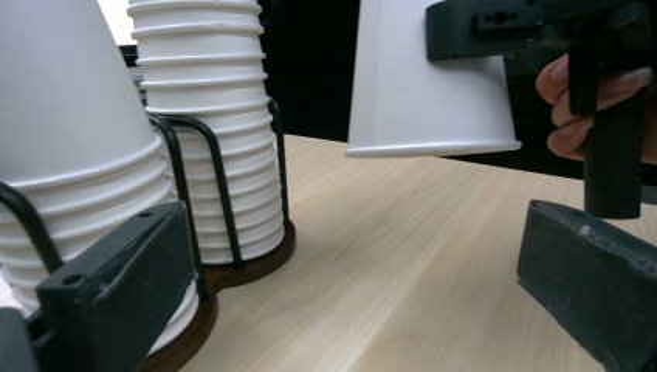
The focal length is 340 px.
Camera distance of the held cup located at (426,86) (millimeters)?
147
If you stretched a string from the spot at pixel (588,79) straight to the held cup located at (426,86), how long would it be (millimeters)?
67
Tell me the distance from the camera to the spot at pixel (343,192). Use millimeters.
396
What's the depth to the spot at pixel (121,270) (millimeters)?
62
